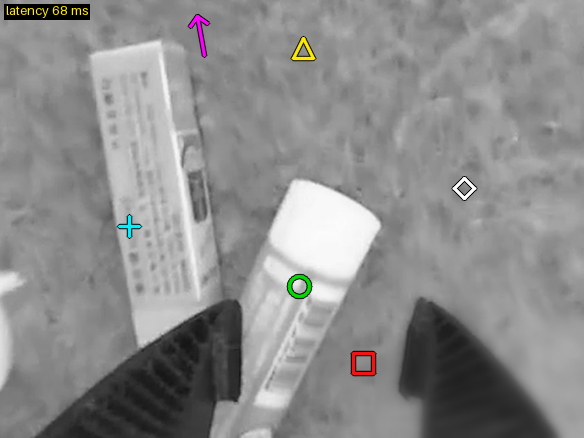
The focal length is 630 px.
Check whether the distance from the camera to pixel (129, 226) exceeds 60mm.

Yes

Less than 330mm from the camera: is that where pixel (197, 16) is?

Yes

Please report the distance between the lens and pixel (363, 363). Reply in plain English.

Along the camera's viewing axis, pixel (363, 363) is 141mm out.

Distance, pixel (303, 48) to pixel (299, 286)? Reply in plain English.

Measured point to point, pixel (303, 48) and pixel (299, 286) are 51mm apart.

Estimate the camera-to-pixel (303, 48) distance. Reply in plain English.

Relative to the camera, pixel (303, 48) sits at a depth of 133mm.

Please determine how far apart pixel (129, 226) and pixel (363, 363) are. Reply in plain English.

The segment joining pixel (129, 226) and pixel (363, 363) has a length of 60mm.

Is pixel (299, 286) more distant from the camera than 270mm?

No

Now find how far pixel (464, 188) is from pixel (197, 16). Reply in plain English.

The segment joining pixel (197, 16) and pixel (464, 188) has a length of 69mm.

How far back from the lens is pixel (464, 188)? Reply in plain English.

Pixel (464, 188) has a depth from the camera of 132mm.

